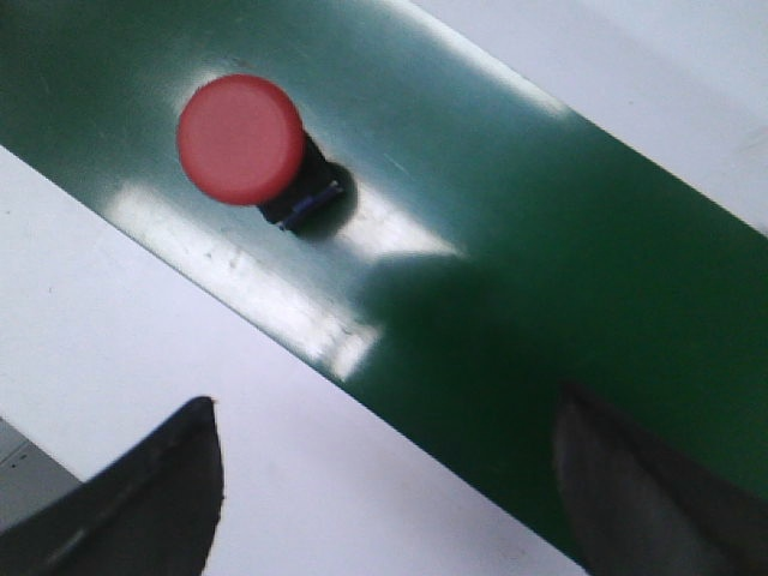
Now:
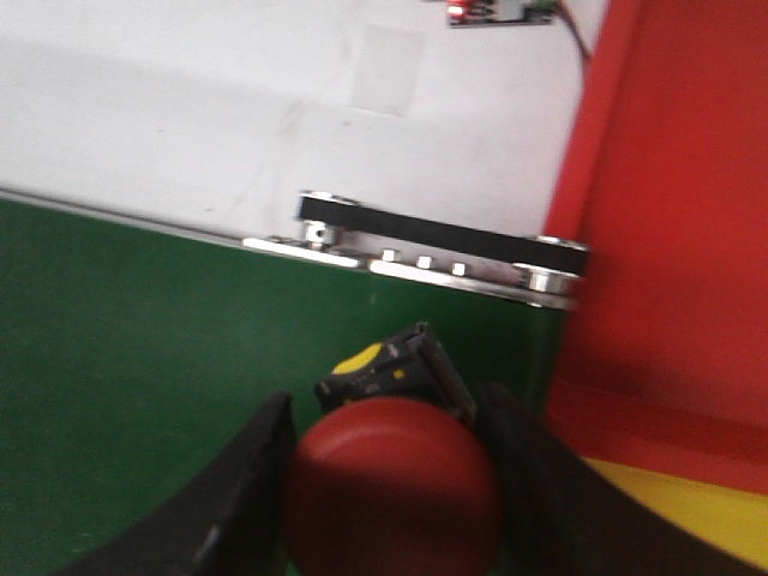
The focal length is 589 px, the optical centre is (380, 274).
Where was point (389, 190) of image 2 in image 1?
out of view
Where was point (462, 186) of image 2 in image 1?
out of view
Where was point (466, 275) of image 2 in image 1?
out of view
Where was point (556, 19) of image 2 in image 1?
out of view
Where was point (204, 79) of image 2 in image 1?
[696, 76]
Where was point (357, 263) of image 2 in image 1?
out of view
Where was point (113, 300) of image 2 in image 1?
[646, 247]
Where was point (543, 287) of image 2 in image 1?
out of view
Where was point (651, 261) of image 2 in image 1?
out of view
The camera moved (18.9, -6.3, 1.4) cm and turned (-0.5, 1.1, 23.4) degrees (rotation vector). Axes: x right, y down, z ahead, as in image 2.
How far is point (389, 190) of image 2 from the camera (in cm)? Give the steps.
Same point in image 1: out of view, so can't triangulate
Estimated depth: about 29.1 cm
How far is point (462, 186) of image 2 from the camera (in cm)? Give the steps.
Same point in image 1: out of view, so can't triangulate
Estimated depth: about 28.9 cm
